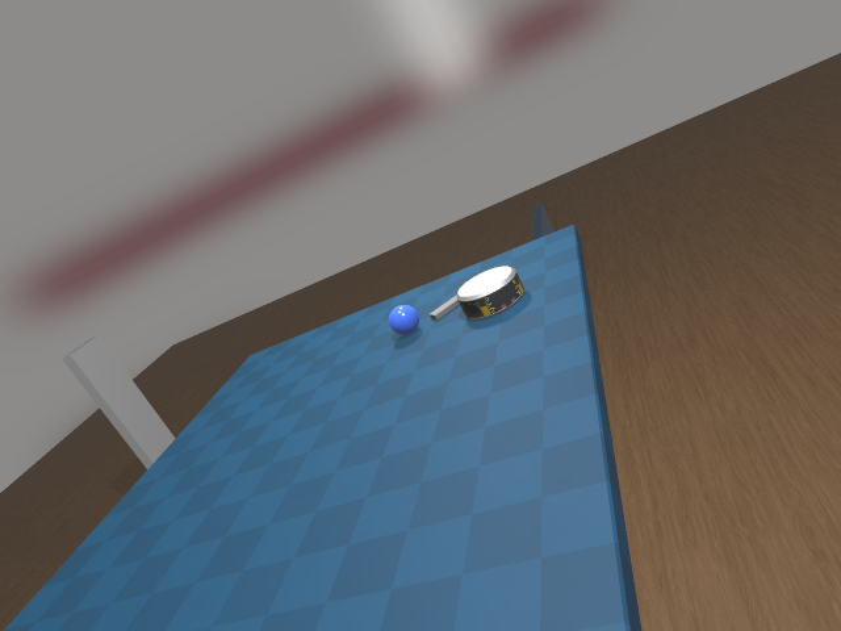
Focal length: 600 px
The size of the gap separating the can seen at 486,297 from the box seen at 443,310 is 1.3 inches.
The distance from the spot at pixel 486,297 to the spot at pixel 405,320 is 5.1 inches.
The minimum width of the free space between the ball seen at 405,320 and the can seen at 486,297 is 2.7 inches.
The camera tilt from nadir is 72 deg.
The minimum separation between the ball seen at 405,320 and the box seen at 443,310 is 0.7 inches.
